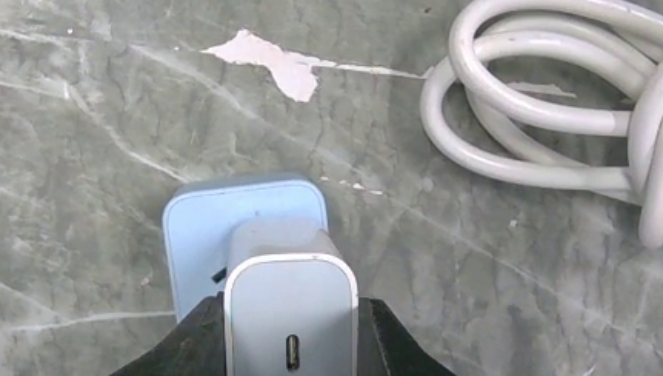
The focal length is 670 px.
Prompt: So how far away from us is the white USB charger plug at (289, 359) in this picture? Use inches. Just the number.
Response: 5.4

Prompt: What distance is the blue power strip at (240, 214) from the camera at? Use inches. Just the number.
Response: 7.0

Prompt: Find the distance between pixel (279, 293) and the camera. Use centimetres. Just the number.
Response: 13.6

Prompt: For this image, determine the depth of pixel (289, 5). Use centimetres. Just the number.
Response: 19.7

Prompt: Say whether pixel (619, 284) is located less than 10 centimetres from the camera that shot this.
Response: no

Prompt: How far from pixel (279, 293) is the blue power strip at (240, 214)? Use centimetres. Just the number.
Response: 4.6

